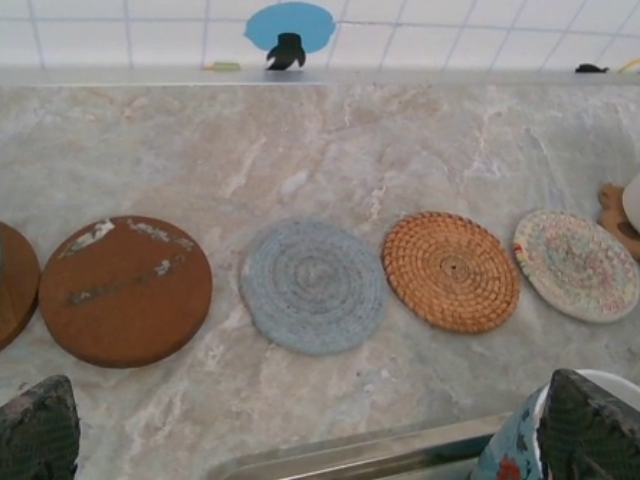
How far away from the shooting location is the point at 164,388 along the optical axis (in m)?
0.34

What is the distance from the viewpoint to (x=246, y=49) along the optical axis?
0.55m

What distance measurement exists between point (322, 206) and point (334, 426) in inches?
6.87

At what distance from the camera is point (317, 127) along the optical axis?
0.51m

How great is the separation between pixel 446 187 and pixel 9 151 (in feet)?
1.17

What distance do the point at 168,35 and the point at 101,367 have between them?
0.32 metres

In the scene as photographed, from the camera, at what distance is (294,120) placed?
50.7 cm

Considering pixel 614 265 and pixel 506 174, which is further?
pixel 506 174

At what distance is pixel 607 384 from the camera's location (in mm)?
284

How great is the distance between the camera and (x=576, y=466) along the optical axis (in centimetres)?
8.7

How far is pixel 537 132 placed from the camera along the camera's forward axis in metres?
0.57

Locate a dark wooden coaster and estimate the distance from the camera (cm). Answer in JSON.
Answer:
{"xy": [0, 308], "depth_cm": 33.8}

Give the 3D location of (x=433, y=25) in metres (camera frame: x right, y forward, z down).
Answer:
(0.119, 0.583, -0.226)

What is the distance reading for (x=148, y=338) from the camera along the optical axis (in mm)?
346

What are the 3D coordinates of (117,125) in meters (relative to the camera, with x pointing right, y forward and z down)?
(-0.169, 0.460, -0.095)

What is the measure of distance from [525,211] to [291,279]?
227 millimetres

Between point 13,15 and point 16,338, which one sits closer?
point 16,338

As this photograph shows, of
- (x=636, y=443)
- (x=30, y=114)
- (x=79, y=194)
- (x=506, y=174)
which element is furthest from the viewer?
(x=506, y=174)
